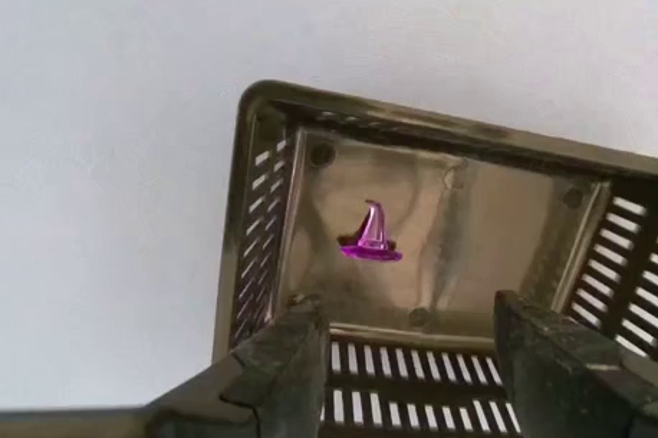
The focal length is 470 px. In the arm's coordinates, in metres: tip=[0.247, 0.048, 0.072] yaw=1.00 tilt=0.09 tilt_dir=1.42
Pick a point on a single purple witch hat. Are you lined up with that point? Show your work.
Single purple witch hat: at (368, 231)
Where the gripper would land: (378, 233)
Gap right in the image ~ -0.004 m
Gap up in the image ~ 0.001 m
Image right, in the arm's axes = (cos(yaw), sin(yaw)) = (cos(1.00), sin(1.00)) = (0.540, 0.841)
Image up, in the arm's axes = (-sin(yaw), cos(yaw)) = (-0.841, 0.540)
Move = gap right * image right + gap up * image up = -0.004 * (0.540, 0.841) + 0.001 * (-0.841, 0.540) = (-0.003, -0.003) m
Target = tip + move = (0.247, 0.048) + (-0.003, -0.003) = (0.244, 0.045) m
Length of the move = sqrt((-0.003)**2 + (-0.003)**2) = 0.004 m
Lined up (within 0.02 m)? 0.004 < 0.02, so yes
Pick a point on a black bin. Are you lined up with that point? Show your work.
Black bin: at (484, 257)
Where the gripper would land: (378, 233)
Gap right in the image ~ 0.044 m
Gap up in the image ~ -0.012 m
Image right, in the arm's axes = (cos(yaw), sin(yaw)) = (cos(1.00), sin(1.00)) = (0.540, 0.841)
Image up, in the arm's axes = (-sin(yaw), cos(yaw)) = (-0.841, 0.540)
Move = gap right * image right + gap up * image up = 0.044 * (0.540, 0.841) + (-0.012) * (-0.841, 0.540) = (0.034, 0.031) m
Target = tip + move = (0.247, 0.048) + (0.034, 0.031) = (0.281, 0.079) m
Length of the move = sqrt(0.034**2 + 0.031**2) = 0.046 m
Lined up (within 0.02 m)? 0.046 >= 0.02, so no
